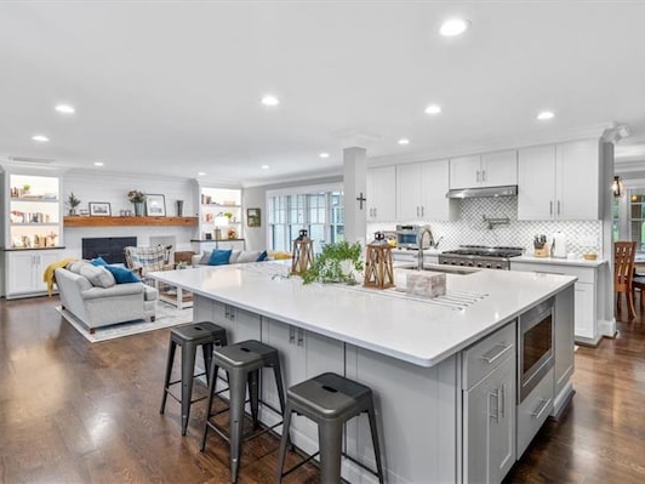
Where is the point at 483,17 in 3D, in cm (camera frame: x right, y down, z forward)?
(85, -119, 209)

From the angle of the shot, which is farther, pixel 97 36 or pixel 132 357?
pixel 132 357

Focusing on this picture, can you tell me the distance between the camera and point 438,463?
1669mm

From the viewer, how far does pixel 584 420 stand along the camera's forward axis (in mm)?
2669

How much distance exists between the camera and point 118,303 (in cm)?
497

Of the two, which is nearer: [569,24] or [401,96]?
[569,24]

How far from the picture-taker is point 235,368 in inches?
83.8

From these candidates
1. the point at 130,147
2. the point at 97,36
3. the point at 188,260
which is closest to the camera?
the point at 97,36

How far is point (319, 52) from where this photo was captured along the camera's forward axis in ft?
8.26

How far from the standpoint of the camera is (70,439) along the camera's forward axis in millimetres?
2491

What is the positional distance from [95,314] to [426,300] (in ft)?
13.9

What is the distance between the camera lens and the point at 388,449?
1.85 metres

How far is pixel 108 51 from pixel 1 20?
20.6 inches

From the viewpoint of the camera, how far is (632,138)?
501cm

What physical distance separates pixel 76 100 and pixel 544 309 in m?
4.02

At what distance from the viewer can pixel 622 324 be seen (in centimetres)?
507

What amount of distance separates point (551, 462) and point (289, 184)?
7648 mm

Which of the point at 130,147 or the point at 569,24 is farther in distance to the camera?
the point at 130,147

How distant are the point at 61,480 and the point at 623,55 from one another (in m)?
4.16

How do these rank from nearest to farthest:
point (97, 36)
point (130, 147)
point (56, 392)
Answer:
point (97, 36)
point (56, 392)
point (130, 147)

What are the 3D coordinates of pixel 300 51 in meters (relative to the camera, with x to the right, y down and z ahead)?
(-0.14, -1.21, 2.50)

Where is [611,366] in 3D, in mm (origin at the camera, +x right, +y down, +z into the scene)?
(2683, 1158, 3641)

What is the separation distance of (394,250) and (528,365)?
426 cm
